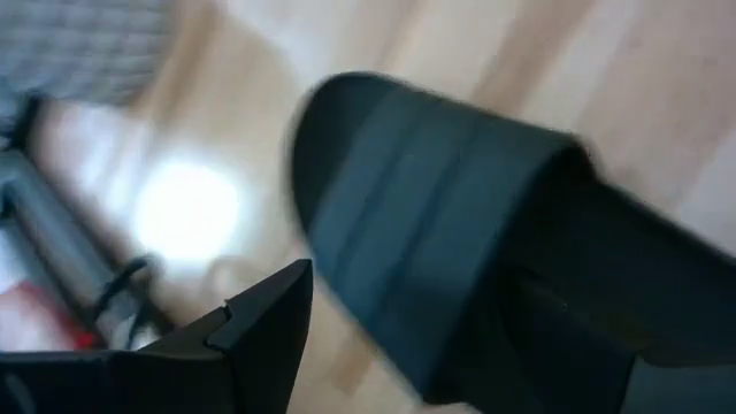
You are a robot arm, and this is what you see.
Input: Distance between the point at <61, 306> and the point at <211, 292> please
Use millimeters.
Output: 131 millimeters.
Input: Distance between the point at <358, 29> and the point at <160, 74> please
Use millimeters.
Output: 155 millimeters.
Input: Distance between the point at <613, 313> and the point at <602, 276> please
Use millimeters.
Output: 68 millimeters.
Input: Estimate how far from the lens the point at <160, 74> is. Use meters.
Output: 0.271 meters.
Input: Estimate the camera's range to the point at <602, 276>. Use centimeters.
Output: 13.0 centimeters.
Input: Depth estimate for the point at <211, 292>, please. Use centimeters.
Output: 24.6 centimeters.
